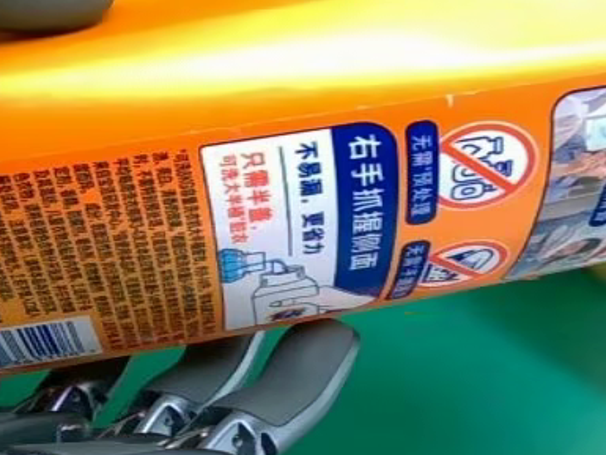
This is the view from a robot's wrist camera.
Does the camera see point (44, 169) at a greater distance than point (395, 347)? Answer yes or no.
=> No
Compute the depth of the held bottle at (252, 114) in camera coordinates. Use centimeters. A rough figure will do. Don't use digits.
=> Ten centimetres
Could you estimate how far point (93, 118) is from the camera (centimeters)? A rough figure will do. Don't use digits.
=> Nine centimetres
